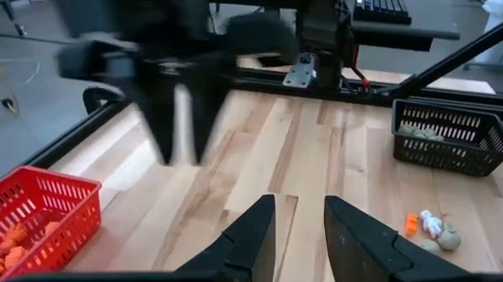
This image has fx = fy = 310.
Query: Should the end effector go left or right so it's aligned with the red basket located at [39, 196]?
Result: Left.
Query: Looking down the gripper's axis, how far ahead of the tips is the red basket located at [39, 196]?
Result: 223 mm.
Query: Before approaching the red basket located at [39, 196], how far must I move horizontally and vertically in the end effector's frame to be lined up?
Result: Left: 287 mm and down: 113 mm.
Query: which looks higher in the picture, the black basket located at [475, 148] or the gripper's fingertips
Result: The black basket located at [475, 148].
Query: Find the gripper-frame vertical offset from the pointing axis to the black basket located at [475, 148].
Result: Down: 74 mm.
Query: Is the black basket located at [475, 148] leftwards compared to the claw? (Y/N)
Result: N.
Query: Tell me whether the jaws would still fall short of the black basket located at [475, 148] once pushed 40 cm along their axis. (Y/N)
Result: N.
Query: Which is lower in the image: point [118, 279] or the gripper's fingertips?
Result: Point [118, 279].
